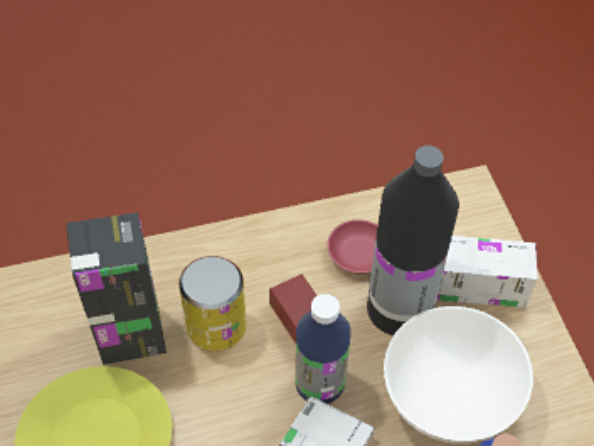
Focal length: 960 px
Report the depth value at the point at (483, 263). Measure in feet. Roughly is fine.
4 ft

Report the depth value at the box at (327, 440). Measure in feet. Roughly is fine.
4 ft

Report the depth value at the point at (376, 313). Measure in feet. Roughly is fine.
4 ft

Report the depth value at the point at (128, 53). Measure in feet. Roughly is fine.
8 ft

